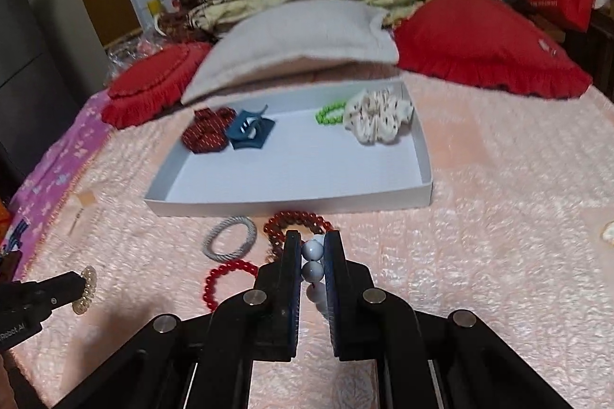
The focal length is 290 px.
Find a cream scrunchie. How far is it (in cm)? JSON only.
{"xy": [374, 114], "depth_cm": 35.3}
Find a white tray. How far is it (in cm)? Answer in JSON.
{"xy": [311, 168], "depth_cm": 34.8}
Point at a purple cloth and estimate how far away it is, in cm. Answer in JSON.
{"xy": [57, 163], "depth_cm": 59.9}
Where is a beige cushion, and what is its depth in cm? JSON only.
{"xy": [317, 33], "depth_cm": 46.1}
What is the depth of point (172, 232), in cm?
32.2
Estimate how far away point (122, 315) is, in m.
0.244
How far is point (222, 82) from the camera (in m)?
0.530
